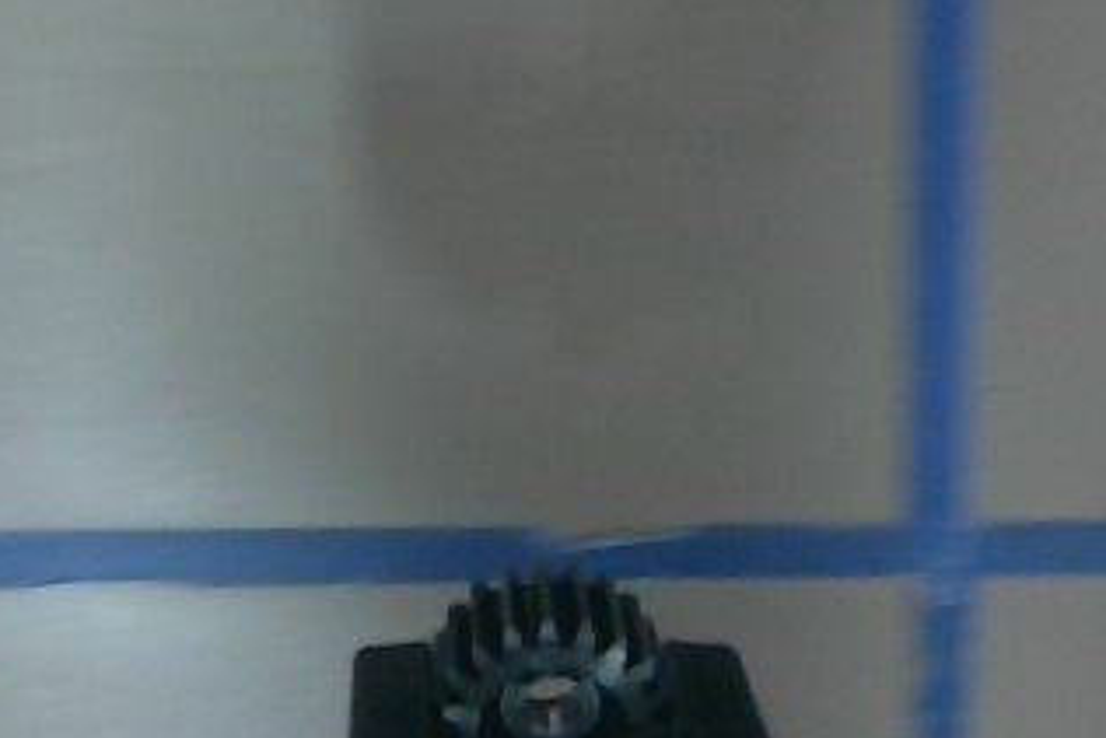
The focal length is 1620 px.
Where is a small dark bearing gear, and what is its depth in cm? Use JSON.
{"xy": [554, 690], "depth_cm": 14.7}
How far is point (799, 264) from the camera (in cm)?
25.6
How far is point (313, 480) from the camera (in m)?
0.265
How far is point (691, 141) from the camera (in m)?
0.252
